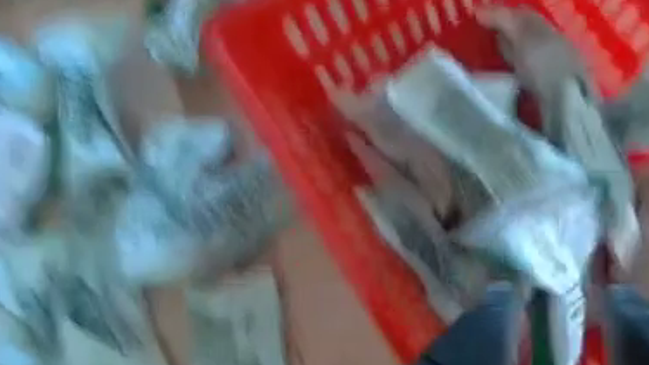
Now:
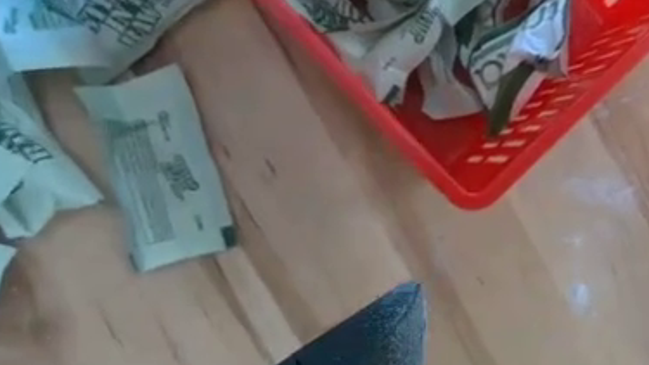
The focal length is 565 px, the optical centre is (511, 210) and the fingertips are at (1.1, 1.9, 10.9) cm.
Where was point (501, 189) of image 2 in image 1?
out of view
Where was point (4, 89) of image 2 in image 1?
[119, 283]
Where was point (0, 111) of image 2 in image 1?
[112, 299]
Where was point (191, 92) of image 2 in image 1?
[279, 299]
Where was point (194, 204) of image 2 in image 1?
out of view
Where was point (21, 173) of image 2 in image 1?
[113, 362]
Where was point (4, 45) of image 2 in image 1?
[124, 247]
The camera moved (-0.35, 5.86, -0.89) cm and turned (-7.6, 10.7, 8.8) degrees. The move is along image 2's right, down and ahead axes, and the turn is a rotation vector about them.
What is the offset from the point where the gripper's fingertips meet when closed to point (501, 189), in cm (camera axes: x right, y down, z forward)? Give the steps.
Same point in image 1: out of view, so can't triangulate
Estimated depth ~ 15.2 cm
Right of the camera = (x - centre x) * depth / focal length = (501 - 511) * 15.2 / 565 = -0.3 cm
Down from the camera = (y - centre y) * depth / focal length = (189 - 210) * 15.2 / 565 = -0.6 cm
From the fingertips = (right, down, depth) - fingertips = (-0.3, -0.6, 15.2) - (1.1, 1.9, 10.9) = (-1.4, -2.5, 4.3) cm
Between the fingers? no
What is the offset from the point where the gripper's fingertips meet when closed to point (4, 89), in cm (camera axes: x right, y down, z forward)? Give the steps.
Same point in image 1: (119, 283)
Lens distortion: small
Corrected for the turn = (119, 283) rotated by (7.6, -10.7, -8.8) degrees = (-40, 290)
Shift in y = 290 - 89 = 201 px
Pixels from centre = 290 - 210 = 80 px
Depth = (focal length * move down - pixels from centre * move ahead) / shift = (565 * 5.86 - 80 * (-0.89)) / 201 = (3310.9 - (-71.2)) / 201 = 3382.1 / 201 = 16.8 cm
Right of the camera ~ -15.3 cm
Down from the camera ~ -3.6 cm
From the fingertips = (right, down, depth) - fingertips = (-15.3, -3.6, 16.8) - (1.1, 1.9, 10.9) = (-16.4, -5.5, 5.9) cm
Between the fingers? no
